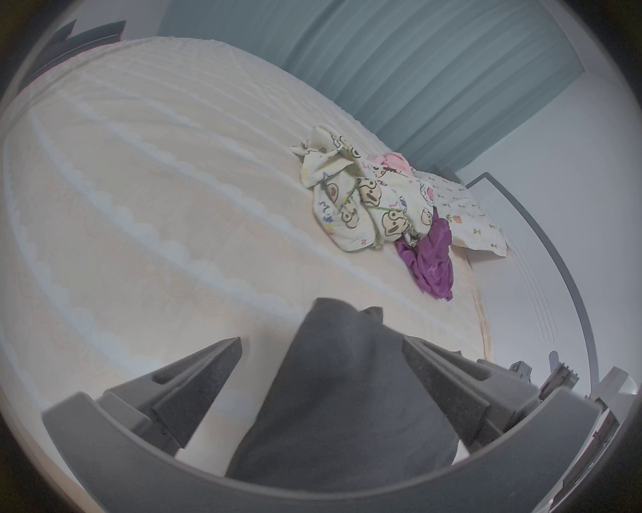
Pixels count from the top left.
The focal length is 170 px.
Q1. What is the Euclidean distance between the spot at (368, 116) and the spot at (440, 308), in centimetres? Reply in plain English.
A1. The spot at (368, 116) and the spot at (440, 308) sit about 140.1 cm from each other.

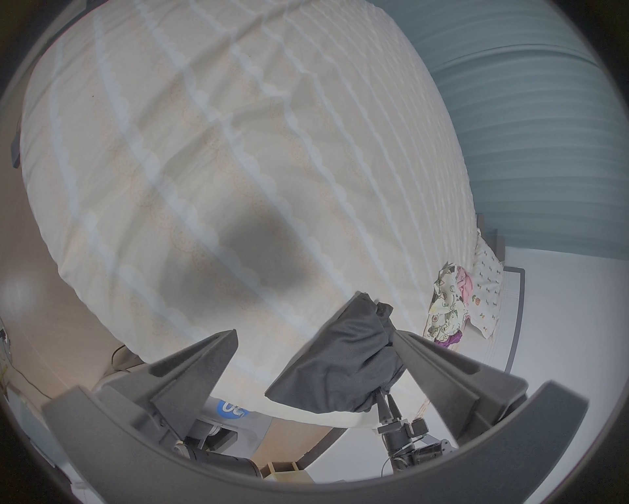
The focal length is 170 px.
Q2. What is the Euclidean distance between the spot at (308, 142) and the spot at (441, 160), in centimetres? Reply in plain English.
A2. The spot at (308, 142) and the spot at (441, 160) sit about 56.8 cm from each other.

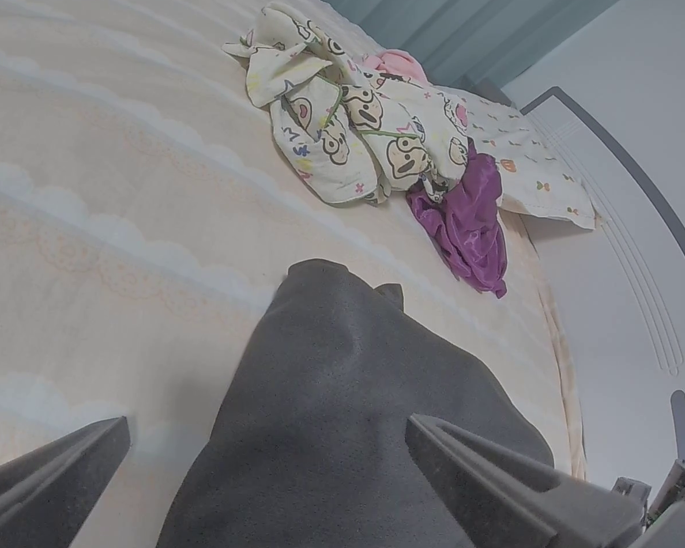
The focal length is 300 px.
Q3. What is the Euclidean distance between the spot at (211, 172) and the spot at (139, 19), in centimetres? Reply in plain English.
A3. The spot at (211, 172) and the spot at (139, 19) sit about 18.8 cm from each other.

